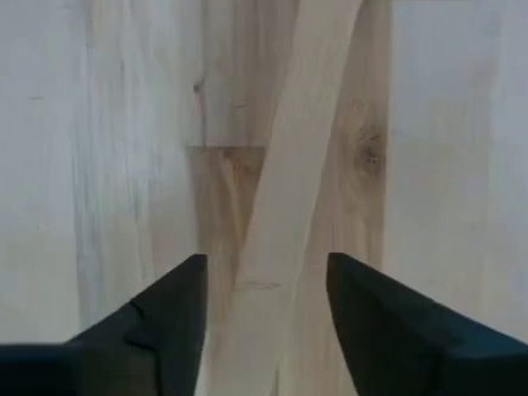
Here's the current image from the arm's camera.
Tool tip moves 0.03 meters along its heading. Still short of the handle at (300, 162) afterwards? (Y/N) Y.
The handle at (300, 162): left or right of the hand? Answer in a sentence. Compared with the jaws, the handle at (300, 162) is off to the right.
